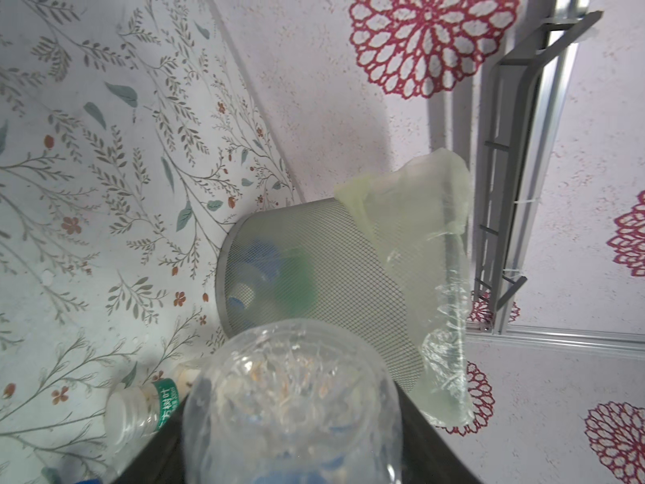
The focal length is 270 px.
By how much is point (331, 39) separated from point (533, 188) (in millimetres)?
402

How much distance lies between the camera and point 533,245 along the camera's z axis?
62.1 centimetres

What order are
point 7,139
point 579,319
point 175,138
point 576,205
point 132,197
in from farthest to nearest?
point 579,319, point 576,205, point 175,138, point 132,197, point 7,139

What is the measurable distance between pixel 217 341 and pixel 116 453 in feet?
0.47

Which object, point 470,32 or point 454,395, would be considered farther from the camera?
point 470,32

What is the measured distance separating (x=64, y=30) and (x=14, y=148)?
0.11m

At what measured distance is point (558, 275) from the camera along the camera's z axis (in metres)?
0.67

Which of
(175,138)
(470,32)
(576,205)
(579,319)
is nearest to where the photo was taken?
(175,138)

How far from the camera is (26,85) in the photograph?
186 mm

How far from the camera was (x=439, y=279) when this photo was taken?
0.22 m

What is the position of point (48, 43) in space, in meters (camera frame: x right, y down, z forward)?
(-0.224, -0.153, 0.199)

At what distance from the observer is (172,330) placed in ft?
0.96

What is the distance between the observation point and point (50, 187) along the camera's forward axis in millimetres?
197

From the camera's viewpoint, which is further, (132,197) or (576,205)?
(576,205)

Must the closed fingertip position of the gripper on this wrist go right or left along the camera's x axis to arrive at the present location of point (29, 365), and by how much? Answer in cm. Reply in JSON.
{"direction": "left", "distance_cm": 20.8}

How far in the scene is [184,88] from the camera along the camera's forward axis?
1.057 feet

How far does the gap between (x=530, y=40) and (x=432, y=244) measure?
0.963 ft

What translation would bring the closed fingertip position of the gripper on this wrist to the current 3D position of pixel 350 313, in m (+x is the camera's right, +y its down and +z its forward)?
(0.036, 0.017, 0.183)

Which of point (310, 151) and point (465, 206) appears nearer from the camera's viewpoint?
point (465, 206)

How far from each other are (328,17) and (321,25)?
15 mm

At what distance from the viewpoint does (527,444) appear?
0.72 meters

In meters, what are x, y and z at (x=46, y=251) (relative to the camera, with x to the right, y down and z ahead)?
(-0.218, 0.007, 0.194)

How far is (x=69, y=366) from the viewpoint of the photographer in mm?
204

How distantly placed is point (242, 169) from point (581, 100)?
49.6cm

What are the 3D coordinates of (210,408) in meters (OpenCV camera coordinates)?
(-0.031, 0.042, 0.071)

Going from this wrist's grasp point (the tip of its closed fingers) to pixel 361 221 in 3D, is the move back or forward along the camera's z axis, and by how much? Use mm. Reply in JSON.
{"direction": "forward", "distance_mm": 181}

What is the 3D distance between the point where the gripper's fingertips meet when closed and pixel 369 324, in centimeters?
18.1
